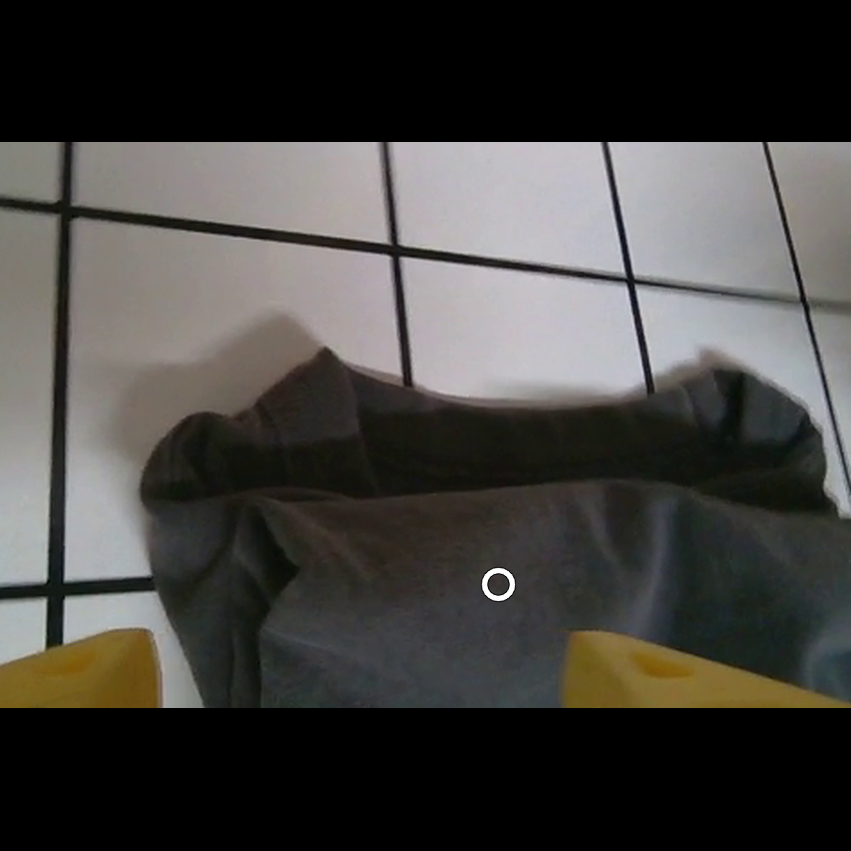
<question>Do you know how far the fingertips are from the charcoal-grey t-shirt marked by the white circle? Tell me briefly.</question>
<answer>The charcoal-grey t-shirt marked by the white circle sits 7.3cm from the gripper's fingertips.</answer>
